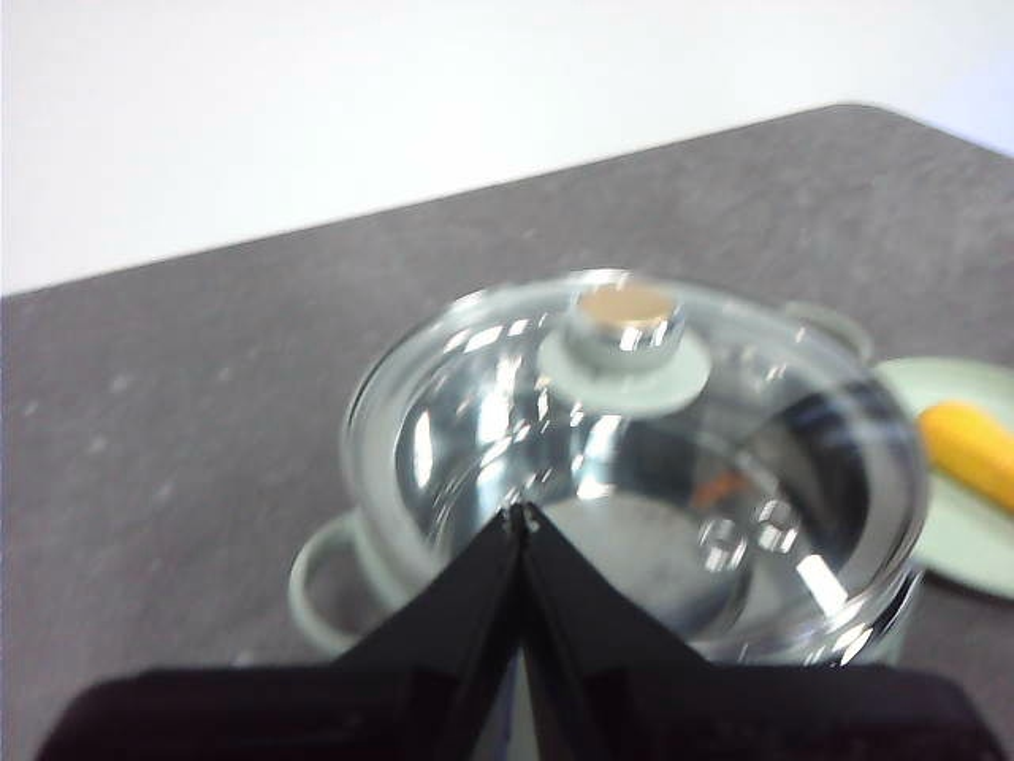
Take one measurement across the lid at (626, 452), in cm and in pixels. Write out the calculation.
Physical span ≈ 23.5 cm
Endpoints: (360, 391), (921, 520)
Span in pixels = √((921 − 360)² + (520 − 391)²) = 576 px
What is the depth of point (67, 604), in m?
0.417
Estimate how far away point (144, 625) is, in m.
0.405
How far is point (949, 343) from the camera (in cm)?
57.3
